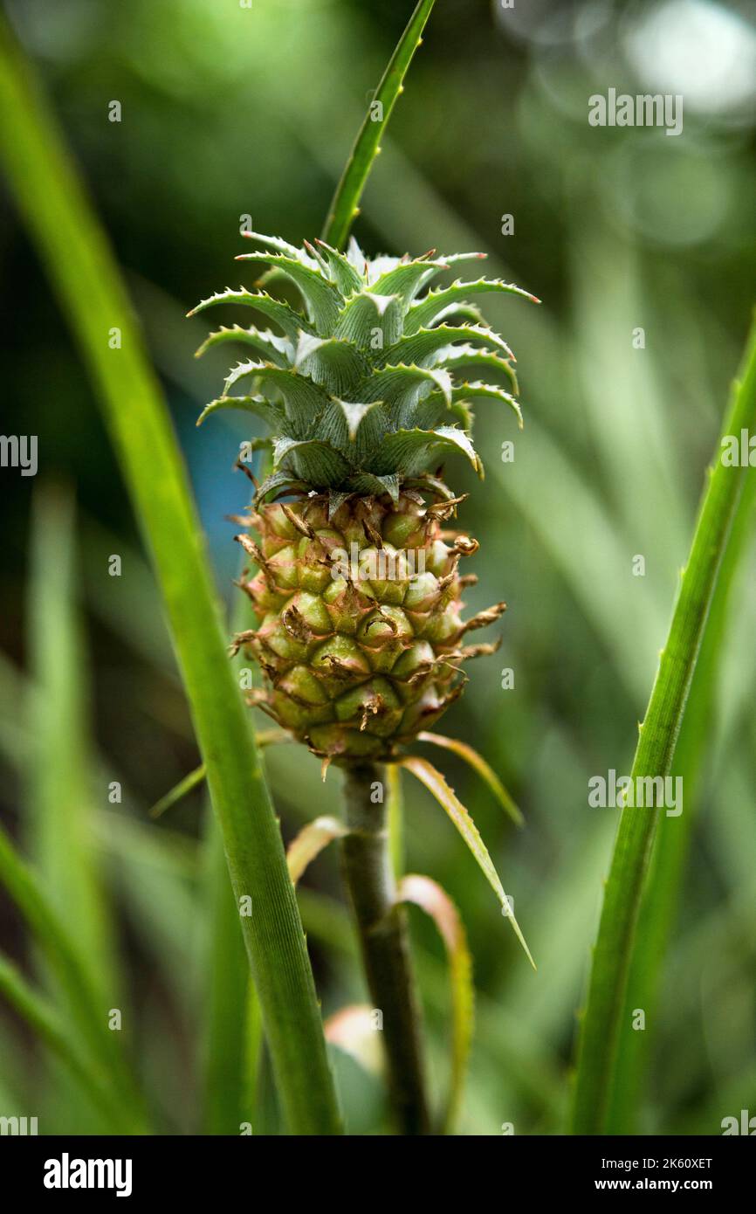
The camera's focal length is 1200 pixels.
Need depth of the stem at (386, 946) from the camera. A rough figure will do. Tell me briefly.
The stem at (386, 946) sits about 12 in away.
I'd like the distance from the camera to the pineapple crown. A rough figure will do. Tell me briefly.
The depth is 11 in.
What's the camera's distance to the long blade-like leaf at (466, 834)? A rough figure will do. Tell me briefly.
10 in, roughly.
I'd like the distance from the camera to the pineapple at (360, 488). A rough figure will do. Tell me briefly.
Estimated at 11 in.
